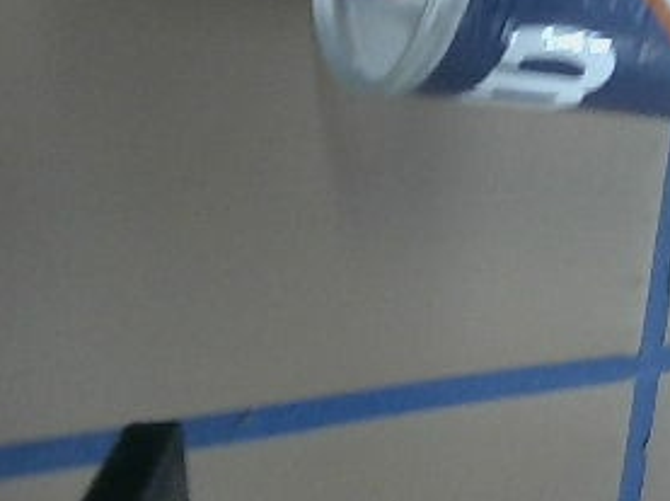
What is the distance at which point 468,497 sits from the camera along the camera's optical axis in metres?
0.355

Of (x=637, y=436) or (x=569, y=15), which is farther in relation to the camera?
(x=637, y=436)

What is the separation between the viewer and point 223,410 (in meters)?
0.315

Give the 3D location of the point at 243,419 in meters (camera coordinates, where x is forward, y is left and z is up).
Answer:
(0.318, 0.025, -0.047)

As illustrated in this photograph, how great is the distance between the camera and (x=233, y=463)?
1.051ft

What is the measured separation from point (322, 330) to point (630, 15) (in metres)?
0.127

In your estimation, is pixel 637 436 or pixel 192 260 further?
pixel 637 436

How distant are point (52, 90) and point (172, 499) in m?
0.158

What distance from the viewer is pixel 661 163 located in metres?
0.352

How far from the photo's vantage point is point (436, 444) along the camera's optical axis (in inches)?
13.58

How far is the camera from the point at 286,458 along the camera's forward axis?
32.6cm

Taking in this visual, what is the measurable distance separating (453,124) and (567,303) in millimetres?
73

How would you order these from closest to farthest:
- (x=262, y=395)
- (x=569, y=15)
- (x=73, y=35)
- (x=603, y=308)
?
(x=569, y=15), (x=73, y=35), (x=262, y=395), (x=603, y=308)

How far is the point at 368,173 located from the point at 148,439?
0.588ft

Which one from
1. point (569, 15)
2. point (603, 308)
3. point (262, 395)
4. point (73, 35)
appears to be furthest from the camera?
point (603, 308)

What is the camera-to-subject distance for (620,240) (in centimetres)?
35.3

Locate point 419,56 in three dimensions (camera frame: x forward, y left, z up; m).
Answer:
(0.247, -0.019, 0.043)

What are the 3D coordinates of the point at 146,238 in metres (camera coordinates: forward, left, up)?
(0.294, 0.048, 0.003)

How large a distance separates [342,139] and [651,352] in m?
0.137

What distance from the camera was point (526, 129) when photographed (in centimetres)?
32.9

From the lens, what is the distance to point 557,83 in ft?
0.837

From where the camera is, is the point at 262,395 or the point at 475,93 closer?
the point at 475,93

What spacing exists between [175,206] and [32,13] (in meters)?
0.060
